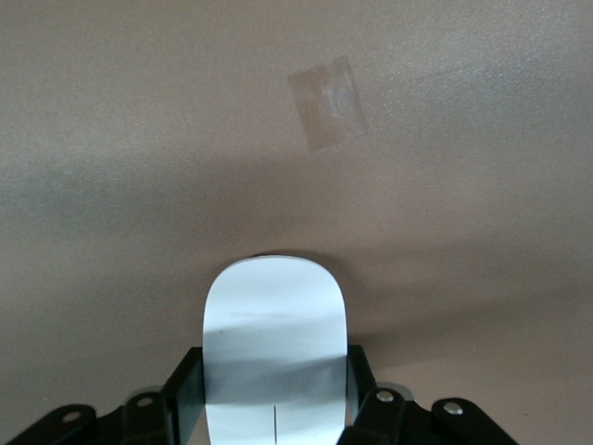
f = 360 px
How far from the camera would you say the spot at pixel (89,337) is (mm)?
Roughly 164 mm from the viewpoint.

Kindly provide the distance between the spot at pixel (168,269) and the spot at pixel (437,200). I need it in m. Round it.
The distance is about 0.12 m.

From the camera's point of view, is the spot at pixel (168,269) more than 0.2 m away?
nope

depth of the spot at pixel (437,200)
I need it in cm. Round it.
15 cm.

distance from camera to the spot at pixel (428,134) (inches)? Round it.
Roughly 6 in.

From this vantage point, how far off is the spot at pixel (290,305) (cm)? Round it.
Around 14 cm.

